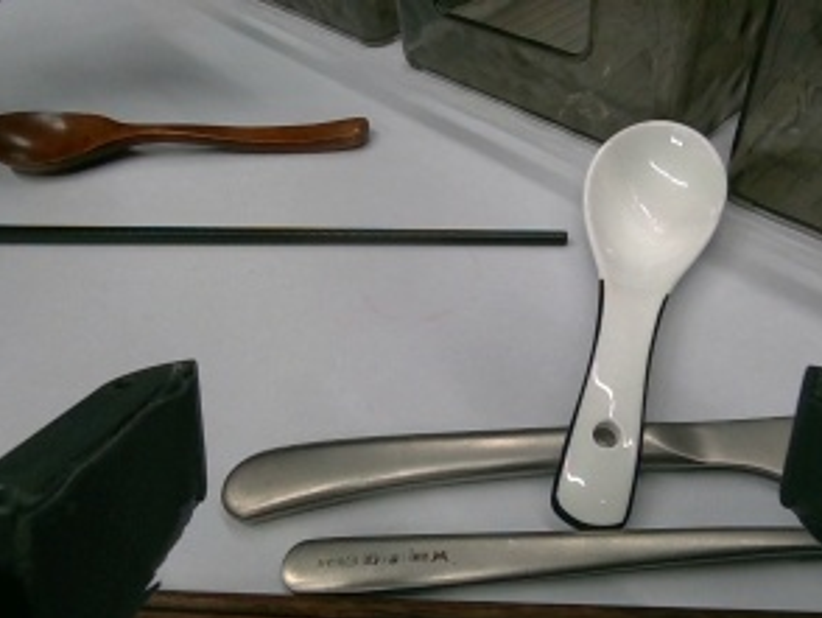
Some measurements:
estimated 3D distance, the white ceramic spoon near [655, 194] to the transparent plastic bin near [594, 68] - 5.4 cm
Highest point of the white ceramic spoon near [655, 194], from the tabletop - 2.1 cm
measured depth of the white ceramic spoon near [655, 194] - 18.8 cm
